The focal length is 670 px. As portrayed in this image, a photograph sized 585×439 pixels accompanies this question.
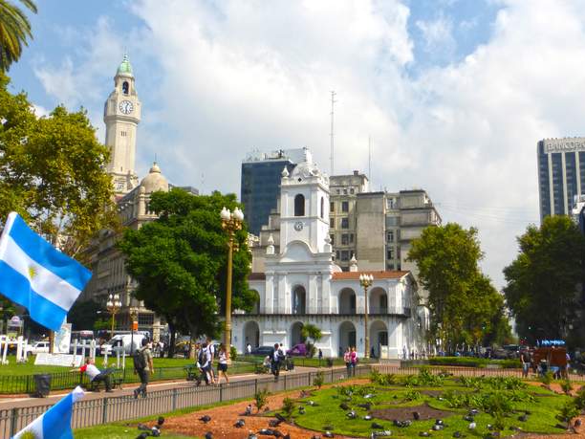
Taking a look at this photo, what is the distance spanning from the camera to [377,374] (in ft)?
85.2

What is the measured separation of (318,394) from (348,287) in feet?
141

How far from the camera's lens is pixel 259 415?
1663 cm

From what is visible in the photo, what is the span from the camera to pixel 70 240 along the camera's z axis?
123ft

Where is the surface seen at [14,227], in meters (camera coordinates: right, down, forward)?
(-3.21, 0.09, 7.68)

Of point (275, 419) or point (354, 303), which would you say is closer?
point (275, 419)

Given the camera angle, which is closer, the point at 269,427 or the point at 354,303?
the point at 269,427

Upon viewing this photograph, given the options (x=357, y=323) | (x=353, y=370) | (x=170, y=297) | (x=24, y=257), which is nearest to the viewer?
(x=24, y=257)

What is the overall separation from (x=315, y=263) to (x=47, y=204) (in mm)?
34596

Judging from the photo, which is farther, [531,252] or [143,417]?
[531,252]

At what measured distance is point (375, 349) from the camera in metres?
63.7

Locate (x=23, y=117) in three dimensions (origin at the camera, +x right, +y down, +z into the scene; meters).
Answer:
(-13.61, -5.17, 33.62)

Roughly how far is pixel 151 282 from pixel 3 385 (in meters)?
27.9

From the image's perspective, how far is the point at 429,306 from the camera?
233ft

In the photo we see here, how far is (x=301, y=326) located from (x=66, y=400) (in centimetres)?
5983

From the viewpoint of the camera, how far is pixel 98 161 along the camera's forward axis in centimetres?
3467

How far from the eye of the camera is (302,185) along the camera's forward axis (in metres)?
67.4

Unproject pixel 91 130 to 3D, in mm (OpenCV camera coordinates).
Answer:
(-10631, -4696, 35163)

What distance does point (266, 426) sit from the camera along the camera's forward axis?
595 inches

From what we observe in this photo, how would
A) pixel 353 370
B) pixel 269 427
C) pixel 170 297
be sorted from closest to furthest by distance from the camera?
pixel 269 427, pixel 353 370, pixel 170 297

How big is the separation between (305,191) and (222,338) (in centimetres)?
1668

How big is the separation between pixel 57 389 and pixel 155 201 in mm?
31458

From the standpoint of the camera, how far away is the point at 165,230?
4868cm
